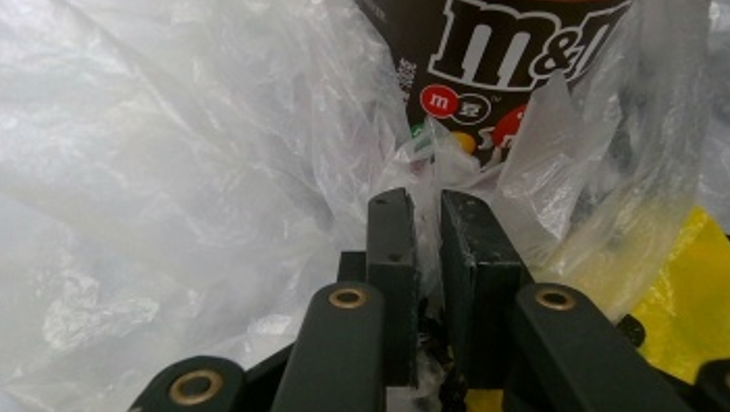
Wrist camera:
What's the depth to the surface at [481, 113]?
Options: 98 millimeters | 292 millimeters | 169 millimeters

98 millimeters

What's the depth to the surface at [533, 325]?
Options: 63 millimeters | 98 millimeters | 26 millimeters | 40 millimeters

63 millimeters

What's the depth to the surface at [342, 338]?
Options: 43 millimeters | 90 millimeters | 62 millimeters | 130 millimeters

62 millimeters

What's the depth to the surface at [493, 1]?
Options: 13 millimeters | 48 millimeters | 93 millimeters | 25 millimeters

93 millimeters

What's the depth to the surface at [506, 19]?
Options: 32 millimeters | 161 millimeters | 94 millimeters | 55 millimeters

94 millimeters

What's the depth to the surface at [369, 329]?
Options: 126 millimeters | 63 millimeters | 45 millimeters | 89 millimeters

63 millimeters

